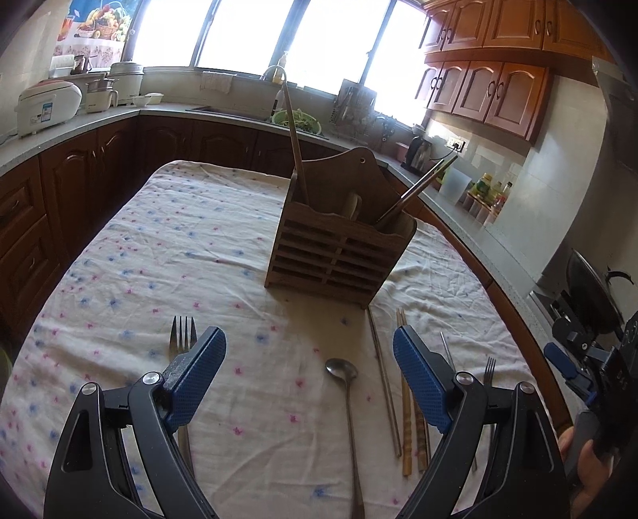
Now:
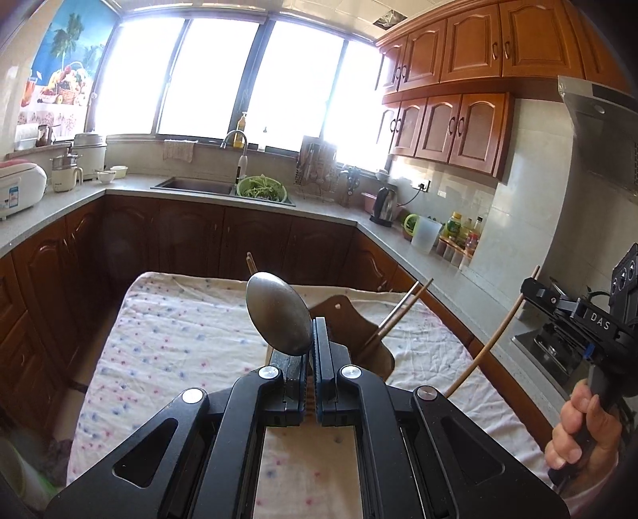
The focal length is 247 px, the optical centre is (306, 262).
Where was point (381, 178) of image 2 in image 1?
[417, 132]
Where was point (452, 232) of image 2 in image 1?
[481, 191]
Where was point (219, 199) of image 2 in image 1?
[254, 123]
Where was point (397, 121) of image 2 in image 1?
[438, 79]
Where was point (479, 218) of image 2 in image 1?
[509, 183]
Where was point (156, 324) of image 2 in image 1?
[176, 196]
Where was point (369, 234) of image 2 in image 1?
[399, 175]
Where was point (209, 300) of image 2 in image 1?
[233, 185]
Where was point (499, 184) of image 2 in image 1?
[531, 149]
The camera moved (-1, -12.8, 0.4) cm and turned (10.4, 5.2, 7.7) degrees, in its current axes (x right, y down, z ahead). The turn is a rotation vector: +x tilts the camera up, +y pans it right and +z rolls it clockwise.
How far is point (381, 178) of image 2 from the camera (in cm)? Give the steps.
In image 1: (417, 132)
Lens distortion: too large to triangulate
Estimated depth ≈ 188.5 cm
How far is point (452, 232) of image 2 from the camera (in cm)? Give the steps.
In image 1: (481, 191)
Lens distortion: too large to triangulate
Estimated depth ≈ 119.6 cm
